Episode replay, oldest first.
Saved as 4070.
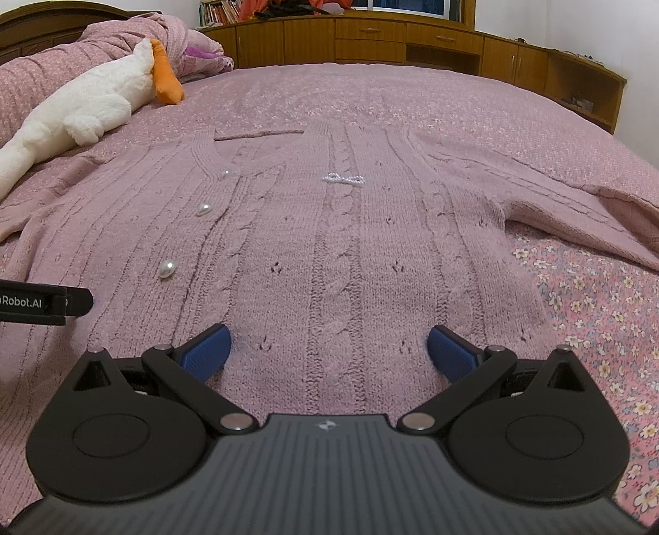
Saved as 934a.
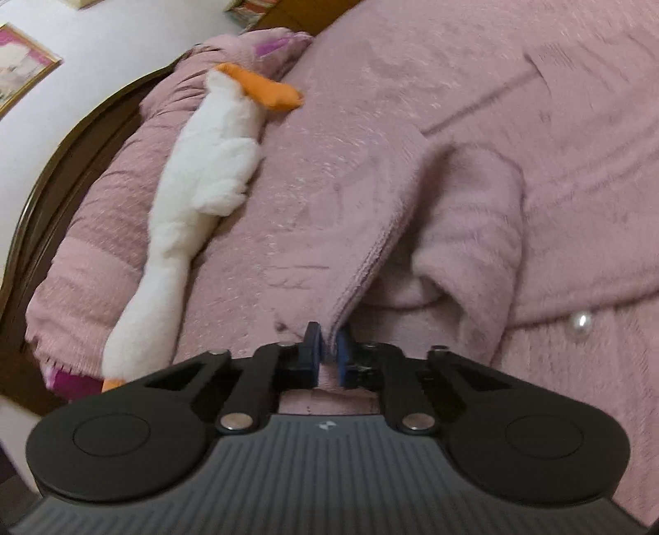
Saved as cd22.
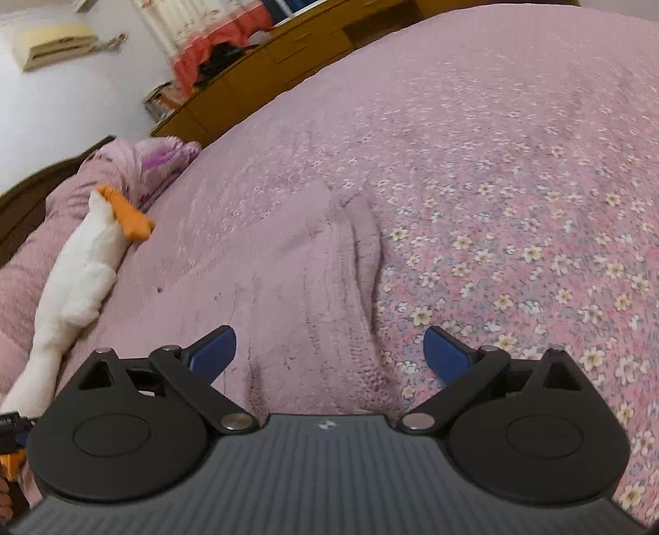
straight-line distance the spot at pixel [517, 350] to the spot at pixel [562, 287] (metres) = 0.04
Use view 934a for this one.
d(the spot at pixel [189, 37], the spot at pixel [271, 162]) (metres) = 1.89
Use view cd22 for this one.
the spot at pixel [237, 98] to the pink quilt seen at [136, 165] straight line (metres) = 1.25
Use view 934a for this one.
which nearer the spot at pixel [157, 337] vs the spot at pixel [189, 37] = spot at pixel [157, 337]
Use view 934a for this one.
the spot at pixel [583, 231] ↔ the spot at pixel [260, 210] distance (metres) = 0.43
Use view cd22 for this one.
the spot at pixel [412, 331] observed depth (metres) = 0.15
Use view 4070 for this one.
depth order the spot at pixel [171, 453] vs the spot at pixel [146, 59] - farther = spot at pixel [146, 59]
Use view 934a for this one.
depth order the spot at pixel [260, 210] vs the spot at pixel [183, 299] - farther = spot at pixel [183, 299]
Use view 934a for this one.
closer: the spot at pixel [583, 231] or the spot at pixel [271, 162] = spot at pixel [583, 231]
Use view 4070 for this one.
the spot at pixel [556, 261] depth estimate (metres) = 0.18
